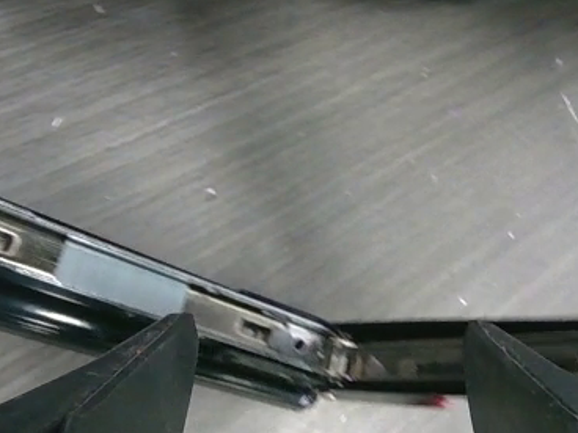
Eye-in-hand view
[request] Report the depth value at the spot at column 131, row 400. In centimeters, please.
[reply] 10
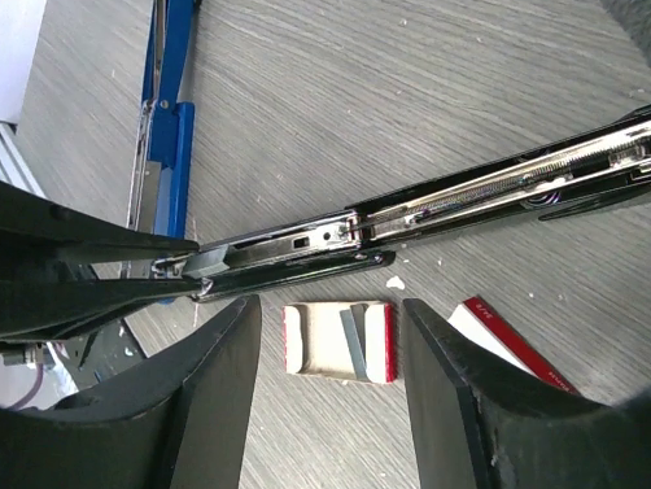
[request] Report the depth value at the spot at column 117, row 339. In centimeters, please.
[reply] 45
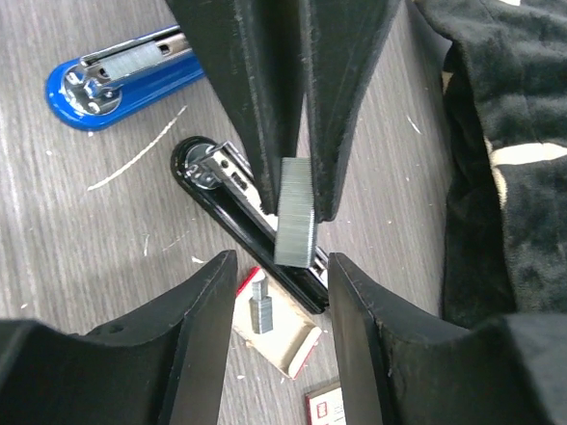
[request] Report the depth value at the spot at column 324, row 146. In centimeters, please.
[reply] 11
